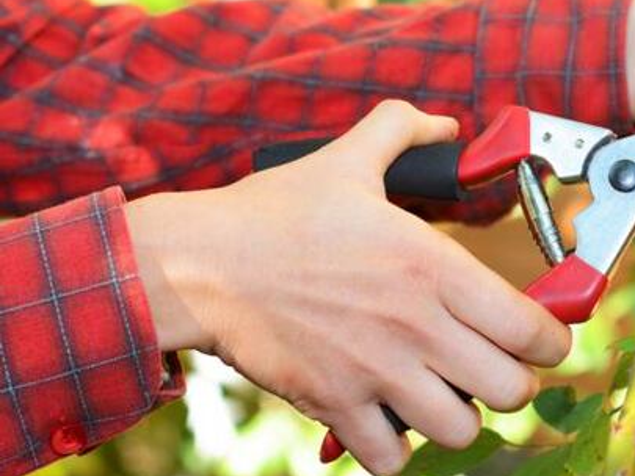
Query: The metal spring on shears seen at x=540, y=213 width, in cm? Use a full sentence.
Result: The breadth of the metal spring on shears seen at x=540, y=213 is about 0.9 cm.
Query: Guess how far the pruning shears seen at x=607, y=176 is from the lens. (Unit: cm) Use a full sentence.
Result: Looking through the camera, the pruning shears seen at x=607, y=176 is about 85.3 cm away.
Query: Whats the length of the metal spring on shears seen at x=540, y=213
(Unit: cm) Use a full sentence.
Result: Tip to tip, the metal spring on shears seen at x=540, y=213 measures about 3.8 cm.
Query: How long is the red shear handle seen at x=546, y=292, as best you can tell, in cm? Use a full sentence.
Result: The longest side of the red shear handle seen at x=546, y=292 is approximately 11.3 cm.
